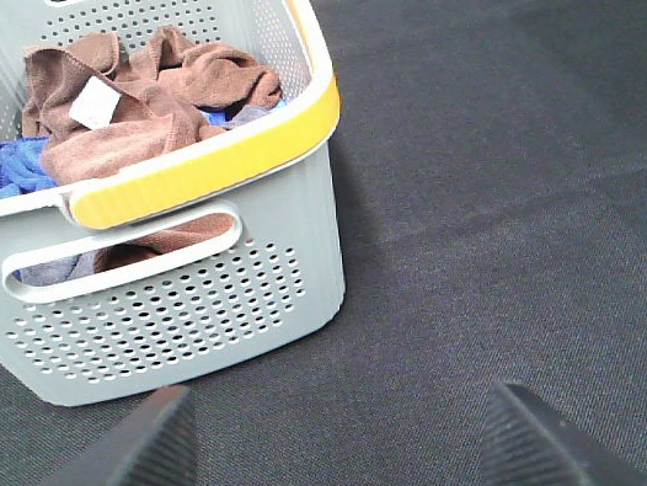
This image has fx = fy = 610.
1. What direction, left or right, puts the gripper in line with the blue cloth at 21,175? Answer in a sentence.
Horizontally, the blue cloth at 21,175 is offset from the gripper to the left.
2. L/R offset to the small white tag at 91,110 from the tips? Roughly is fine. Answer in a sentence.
In the left-right direction, the small white tag at 91,110 is displaced from the claw by 0.17 meters left.
